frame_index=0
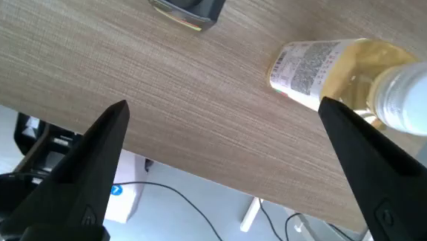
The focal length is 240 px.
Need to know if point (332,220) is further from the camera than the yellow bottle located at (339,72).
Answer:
yes
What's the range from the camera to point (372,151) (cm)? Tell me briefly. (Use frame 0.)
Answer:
Looking through the camera, point (372,151) is about 8.8 cm away.
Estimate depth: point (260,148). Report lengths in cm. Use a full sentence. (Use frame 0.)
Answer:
Relative to the camera, point (260,148) sits at a depth of 31.6 cm.
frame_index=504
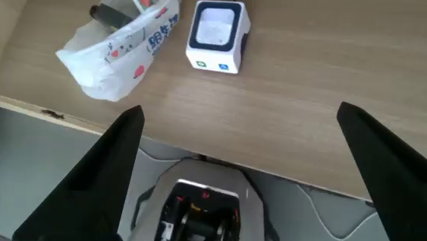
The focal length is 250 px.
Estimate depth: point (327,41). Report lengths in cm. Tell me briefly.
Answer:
Point (327,41) sits 43.7 cm from the camera.
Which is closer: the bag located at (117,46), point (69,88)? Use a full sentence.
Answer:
Comparing the bag located at (117,46) with point (69,88), the nearer to the camera is the bag located at (117,46).
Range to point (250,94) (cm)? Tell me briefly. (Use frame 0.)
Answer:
The depth of point (250,94) is 29.6 cm.
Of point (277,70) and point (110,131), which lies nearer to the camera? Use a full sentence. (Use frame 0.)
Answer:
Of point (110,131) and point (277,70), the one nearer the lens is point (110,131).
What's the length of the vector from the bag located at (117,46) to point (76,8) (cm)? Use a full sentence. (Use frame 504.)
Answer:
The distance of the bag located at (117,46) from point (76,8) is about 28.3 cm.
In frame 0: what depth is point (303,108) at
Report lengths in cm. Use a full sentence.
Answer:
From where the picture was taken, point (303,108) is about 31.0 cm away.
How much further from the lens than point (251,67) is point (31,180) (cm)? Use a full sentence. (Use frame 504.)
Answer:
Measured from the camera, point (31,180) sits behind point (251,67) by 91.9 cm.
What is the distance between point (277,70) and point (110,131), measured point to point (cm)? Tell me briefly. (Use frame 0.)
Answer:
Point (277,70) and point (110,131) sit about 21.7 cm from each other.
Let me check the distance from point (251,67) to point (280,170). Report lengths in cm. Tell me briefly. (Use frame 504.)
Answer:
Straight-line distance, point (251,67) to point (280,170): 19.2 cm.
